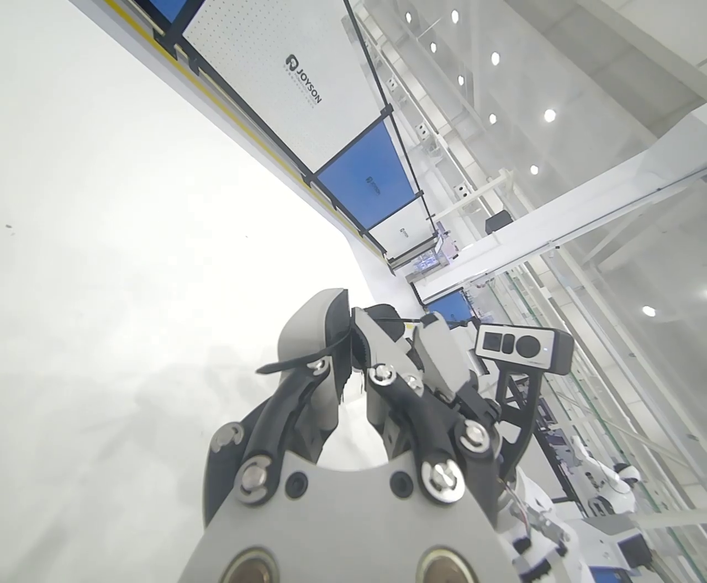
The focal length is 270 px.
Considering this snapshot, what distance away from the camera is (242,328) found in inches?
9.92

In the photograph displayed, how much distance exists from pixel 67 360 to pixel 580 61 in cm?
445.0

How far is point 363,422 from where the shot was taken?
1.194 ft

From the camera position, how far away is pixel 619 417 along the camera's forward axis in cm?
378.5

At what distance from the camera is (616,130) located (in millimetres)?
2492

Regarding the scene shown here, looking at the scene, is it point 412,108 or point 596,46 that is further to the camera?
point 412,108

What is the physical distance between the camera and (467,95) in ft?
13.87

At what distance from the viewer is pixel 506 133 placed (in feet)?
12.76

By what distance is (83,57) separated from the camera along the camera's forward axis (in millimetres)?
225

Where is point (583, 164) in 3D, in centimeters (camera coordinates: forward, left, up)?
(299.8, -292.3, 178.0)

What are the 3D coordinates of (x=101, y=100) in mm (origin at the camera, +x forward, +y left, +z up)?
(224, 231, 196)

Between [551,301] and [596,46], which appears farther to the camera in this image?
[551,301]

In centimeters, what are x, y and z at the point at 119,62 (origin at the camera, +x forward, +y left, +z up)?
(26.5, 25.6, 27.7)

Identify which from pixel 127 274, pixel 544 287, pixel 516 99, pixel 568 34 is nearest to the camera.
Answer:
pixel 127 274

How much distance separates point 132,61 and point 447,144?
5354mm

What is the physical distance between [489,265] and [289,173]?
2774 mm

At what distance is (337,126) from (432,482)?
2.40 meters

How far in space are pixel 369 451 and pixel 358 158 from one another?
254.3cm

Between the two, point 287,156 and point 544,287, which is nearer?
point 287,156

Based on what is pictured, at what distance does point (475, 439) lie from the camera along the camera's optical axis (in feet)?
0.23

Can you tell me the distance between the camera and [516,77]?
3276 mm

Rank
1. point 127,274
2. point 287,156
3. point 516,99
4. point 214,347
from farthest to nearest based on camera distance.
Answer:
point 516,99, point 287,156, point 214,347, point 127,274

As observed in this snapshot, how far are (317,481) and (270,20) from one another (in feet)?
6.74
